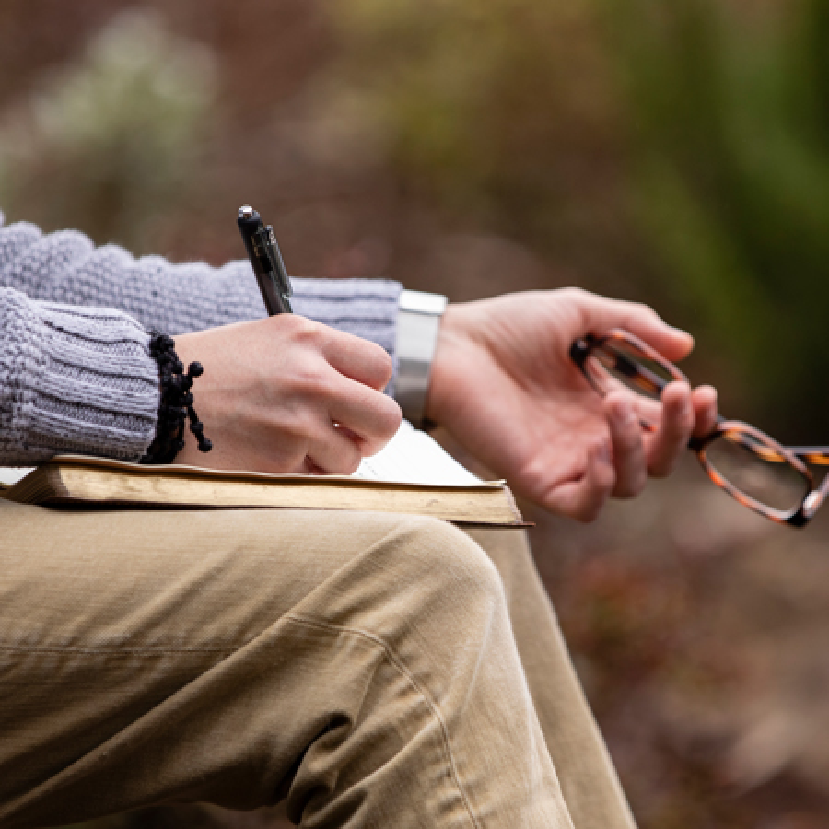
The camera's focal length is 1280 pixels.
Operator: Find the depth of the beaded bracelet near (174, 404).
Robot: About 55.7 centimeters.
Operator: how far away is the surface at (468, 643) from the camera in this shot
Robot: About 48.7 centimeters.
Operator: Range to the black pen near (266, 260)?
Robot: About 55.4 centimeters.
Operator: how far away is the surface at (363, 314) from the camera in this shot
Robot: About 75.7 centimeters.
